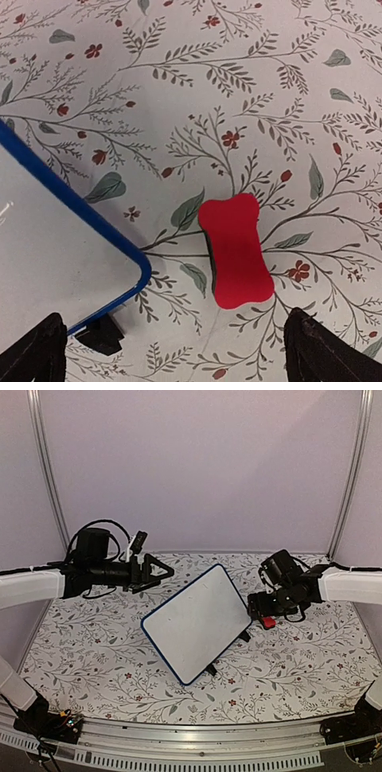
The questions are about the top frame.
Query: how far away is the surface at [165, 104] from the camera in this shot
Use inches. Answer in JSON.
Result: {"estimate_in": 7.7}
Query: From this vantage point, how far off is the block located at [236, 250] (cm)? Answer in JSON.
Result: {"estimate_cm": 16.0}
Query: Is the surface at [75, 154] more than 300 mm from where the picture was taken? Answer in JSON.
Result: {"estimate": false}
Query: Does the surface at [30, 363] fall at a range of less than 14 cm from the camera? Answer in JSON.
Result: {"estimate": true}
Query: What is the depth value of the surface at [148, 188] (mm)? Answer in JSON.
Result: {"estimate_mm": 187}
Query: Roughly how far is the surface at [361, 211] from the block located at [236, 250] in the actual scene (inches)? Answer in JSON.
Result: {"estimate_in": 4.3}
